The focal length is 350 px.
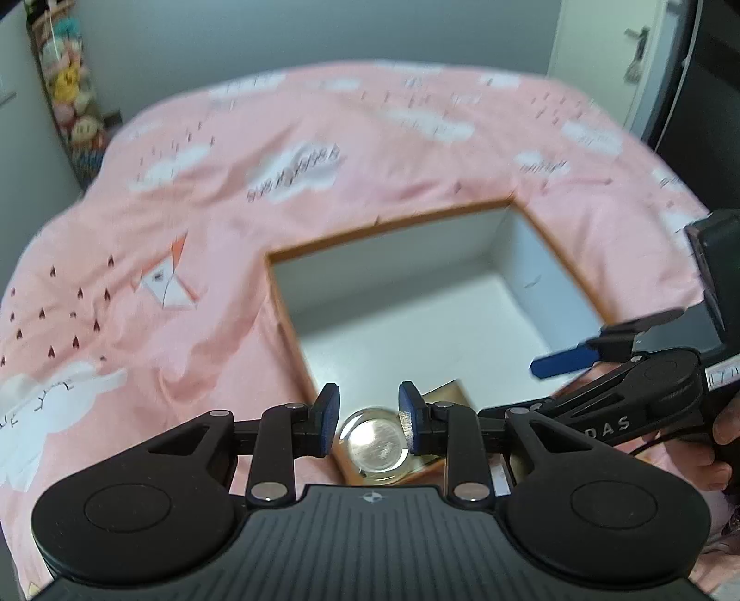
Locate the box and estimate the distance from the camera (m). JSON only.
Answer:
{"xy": [384, 229], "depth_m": 0.329}

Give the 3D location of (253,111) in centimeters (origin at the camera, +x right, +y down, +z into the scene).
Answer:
(-24.5, -41.3, 60.6)

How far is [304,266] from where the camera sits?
32.0 centimetres

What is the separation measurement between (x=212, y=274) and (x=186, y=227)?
121mm

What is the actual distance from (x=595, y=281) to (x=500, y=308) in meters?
0.13

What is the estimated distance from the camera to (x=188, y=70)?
132.8 centimetres

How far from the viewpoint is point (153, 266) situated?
406 millimetres

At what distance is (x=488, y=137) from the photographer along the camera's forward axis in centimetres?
70.5

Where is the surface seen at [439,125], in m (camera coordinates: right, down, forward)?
(0.159, -0.431, 0.716)

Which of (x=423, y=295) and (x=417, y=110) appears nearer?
(x=423, y=295)

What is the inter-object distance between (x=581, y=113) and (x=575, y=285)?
908mm

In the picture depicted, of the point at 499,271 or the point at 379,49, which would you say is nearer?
the point at 499,271

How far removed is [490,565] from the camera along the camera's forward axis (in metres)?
0.04

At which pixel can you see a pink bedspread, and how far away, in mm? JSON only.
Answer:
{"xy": [185, 208], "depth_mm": 500}

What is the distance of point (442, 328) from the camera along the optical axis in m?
0.40

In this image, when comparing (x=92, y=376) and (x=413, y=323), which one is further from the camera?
(x=413, y=323)

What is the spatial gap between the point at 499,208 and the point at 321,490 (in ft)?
1.28

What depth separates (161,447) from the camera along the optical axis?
72 mm

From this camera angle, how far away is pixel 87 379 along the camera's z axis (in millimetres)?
250

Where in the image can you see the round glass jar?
(377, 446)
